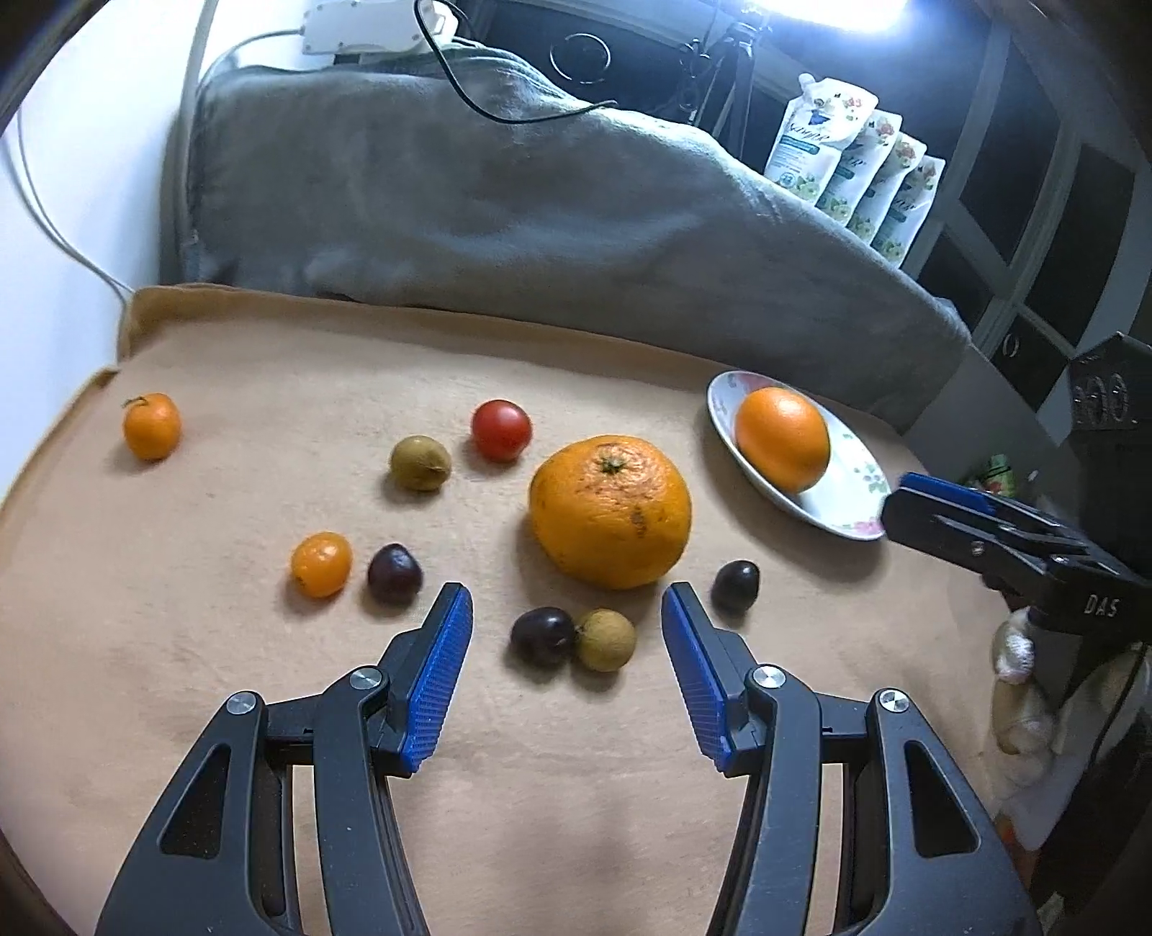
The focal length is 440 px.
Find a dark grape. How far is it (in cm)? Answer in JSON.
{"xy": [393, 572], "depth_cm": 15.9}
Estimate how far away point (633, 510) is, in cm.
17.1
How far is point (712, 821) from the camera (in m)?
0.128
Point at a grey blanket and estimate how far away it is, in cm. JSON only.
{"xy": [503, 201], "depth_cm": 24.7}
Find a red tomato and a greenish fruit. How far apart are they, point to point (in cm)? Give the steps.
Red tomato: pixel (500, 428), depth ≈ 22.5 cm
Greenish fruit: pixel (420, 461), depth ≈ 19.6 cm
Difference across the image ≈ 3.8 cm
Depth difference = 22.5 − 19.6 = 2.9 cm
Distance = √(difference across the image² + depth difference²) = √(3.8² + 2.9²) = 4.8 cm
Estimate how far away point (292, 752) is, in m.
0.062
